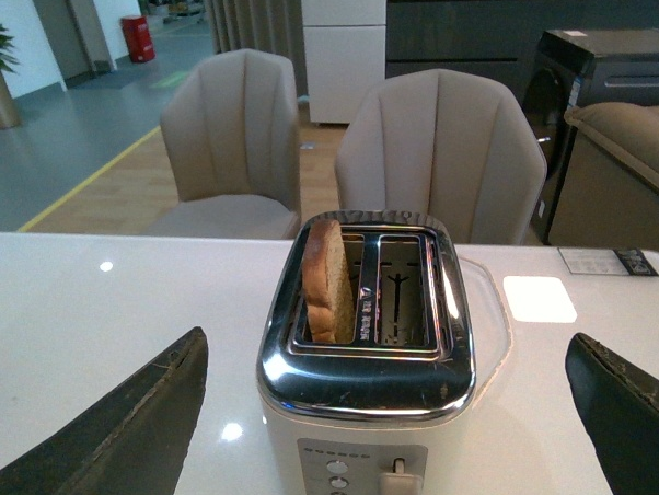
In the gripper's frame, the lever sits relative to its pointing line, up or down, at 0.203 metres down.
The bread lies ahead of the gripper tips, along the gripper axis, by 0.196 metres.
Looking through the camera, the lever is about 0.285 metres away.
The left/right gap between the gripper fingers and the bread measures 0.027 metres to the left.
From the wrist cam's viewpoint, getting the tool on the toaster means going down.
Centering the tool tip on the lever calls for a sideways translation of 0.023 metres to the right.
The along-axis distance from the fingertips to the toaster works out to 0.103 metres.
